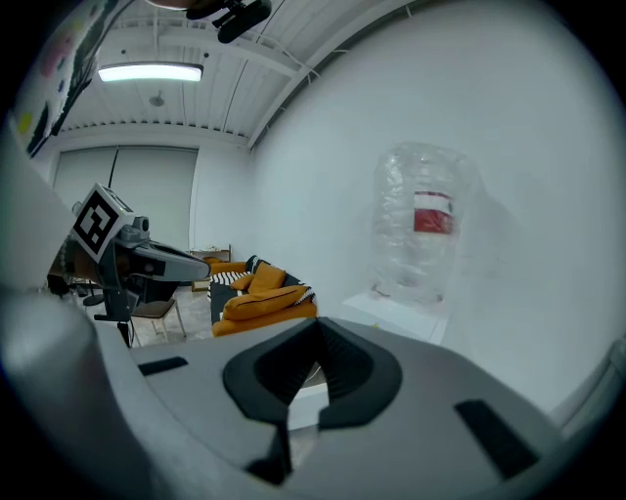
Operator: i need the depth for the bottle @ (424, 227)
[cm] Return JSON.
Robot: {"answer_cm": 30.9}
Operator: i need the depth for point (290, 219)
[cm] Return JSON.
Robot: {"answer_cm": 134.4}
Operator: i need the depth for point (222, 312)
[cm] Return JSON.
Robot: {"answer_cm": 101.8}
Operator: i need the depth for point (314, 304)
[cm] Return JSON.
Robot: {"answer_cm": 105.2}
Operator: i need the depth for point (195, 151)
[cm] Return JSON.
Robot: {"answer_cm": 209.8}
